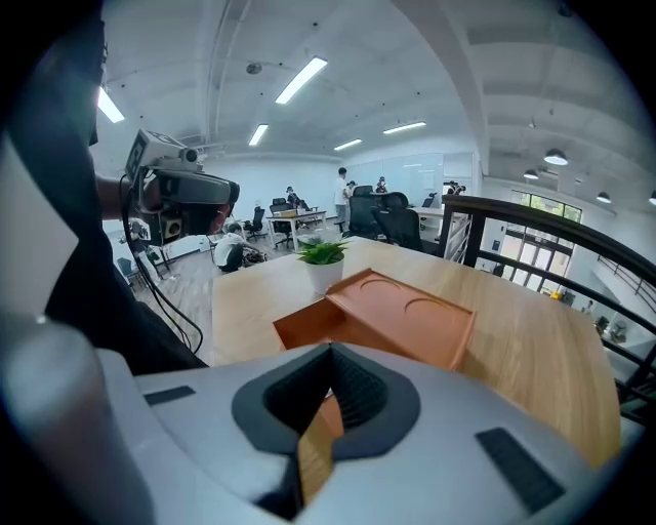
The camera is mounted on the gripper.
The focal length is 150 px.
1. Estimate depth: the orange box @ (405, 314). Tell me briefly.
From the lens, the orange box @ (405, 314) is about 0.242 metres away.
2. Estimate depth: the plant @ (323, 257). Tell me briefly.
From the lens, the plant @ (323, 257) is about 0.392 metres away.
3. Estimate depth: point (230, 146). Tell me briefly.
From the lens, point (230, 146) is about 3.522 metres away.
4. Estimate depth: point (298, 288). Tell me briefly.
From the lens, point (298, 288) is about 0.472 metres away.
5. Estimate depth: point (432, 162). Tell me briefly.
From the lens, point (432, 162) is about 3.778 metres away.
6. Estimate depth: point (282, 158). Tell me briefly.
From the lens, point (282, 158) is about 4.607 metres away.
